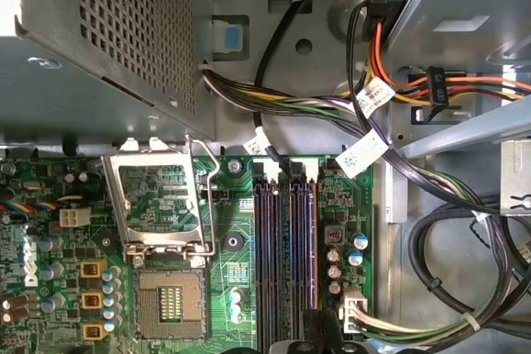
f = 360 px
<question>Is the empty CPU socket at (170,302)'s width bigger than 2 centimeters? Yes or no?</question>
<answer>Yes</answer>
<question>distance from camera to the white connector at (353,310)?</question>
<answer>Roughly 18.6 centimeters</answer>
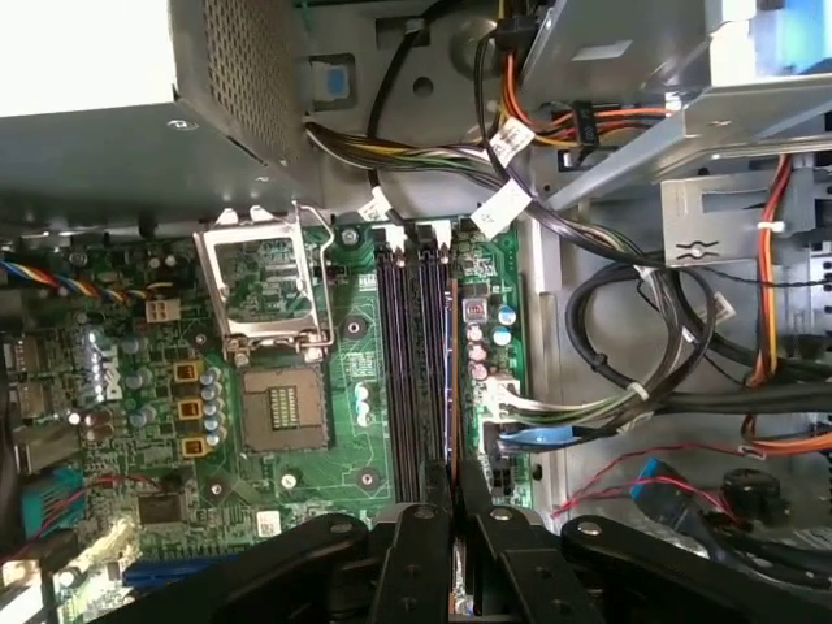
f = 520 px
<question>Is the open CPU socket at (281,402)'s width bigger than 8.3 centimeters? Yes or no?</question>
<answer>No</answer>
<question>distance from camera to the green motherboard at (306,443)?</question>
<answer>Roughly 25.1 centimeters</answer>
